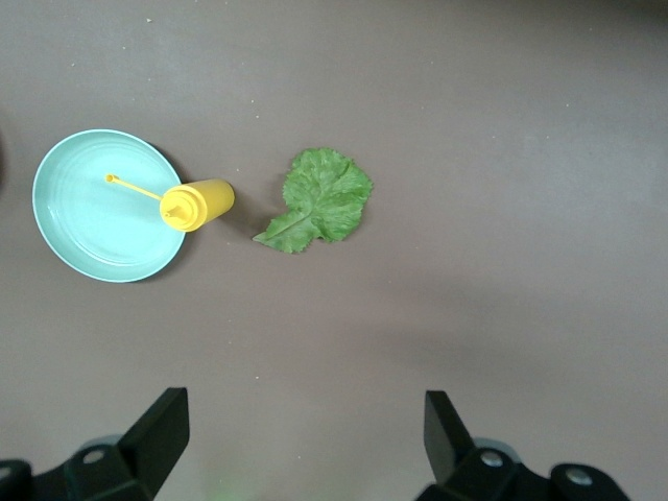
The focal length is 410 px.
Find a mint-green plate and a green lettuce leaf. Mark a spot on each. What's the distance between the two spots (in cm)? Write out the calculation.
Mint-green plate: pixel (108, 230), depth ≈ 54.3 cm
Green lettuce leaf: pixel (326, 188), depth ≈ 53.6 cm
Gap across the image ≈ 30.0 cm
Depth gap = 54.3 - 53.6 = 0.7 cm
Distance = sqrt(gap across the image^2 + depth gap^2) = sqrt(30.0^2 + 0.7^2) = 30.0 cm
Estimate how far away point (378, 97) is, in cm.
51.9
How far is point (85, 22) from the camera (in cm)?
49.4
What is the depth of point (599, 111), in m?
0.527
